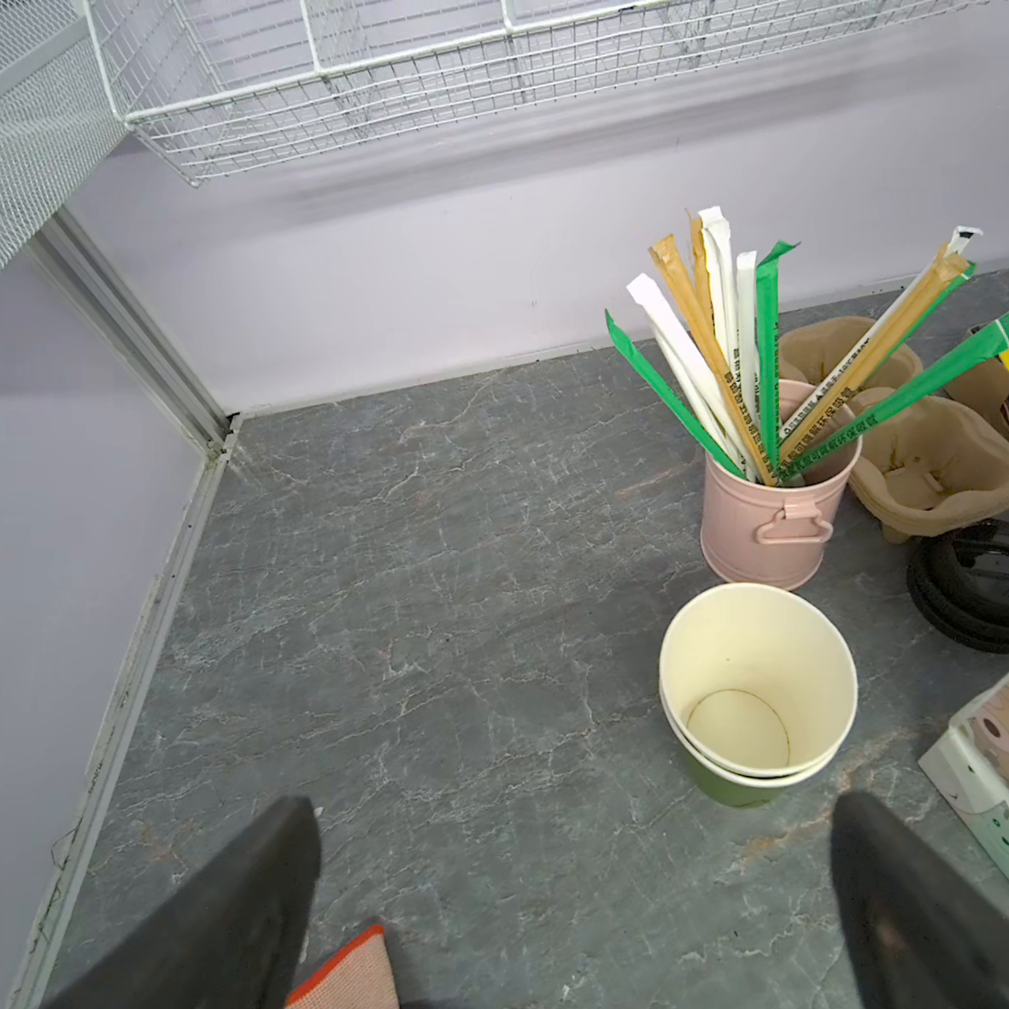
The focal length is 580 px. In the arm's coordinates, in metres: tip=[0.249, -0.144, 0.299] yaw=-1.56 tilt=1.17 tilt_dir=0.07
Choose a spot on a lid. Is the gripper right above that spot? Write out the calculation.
Lid: at (986, 574)
Going straight down, the gripper lands at: (625, 965)
Offset right in the picture: about 0.251 m
Offset up in the picture: about 0.187 m
Picture right, in the arm's axes = (cos(yaw), sin(yaw)) = (cos(-1.56), sin(-1.56)) = (0.011, -1.000)
Picture up, in the arm's axes = (-sin(yaw), cos(yaw)) = (1.000, 0.011)
Move = offset right * picture right + offset up * picture up = 0.251 * (0.011, -1.000) + 0.187 * (1.000, 0.011) = (0.190, -0.249) m
Target = tip + move = (0.249, -0.144) + (0.190, -0.249) = (0.439, -0.393) m
Distance to move = sqrt(0.190^2 + (-0.249)^2) = 0.313 m
Lined up (within 0.02 m)? 0.313 >= 0.02, so no
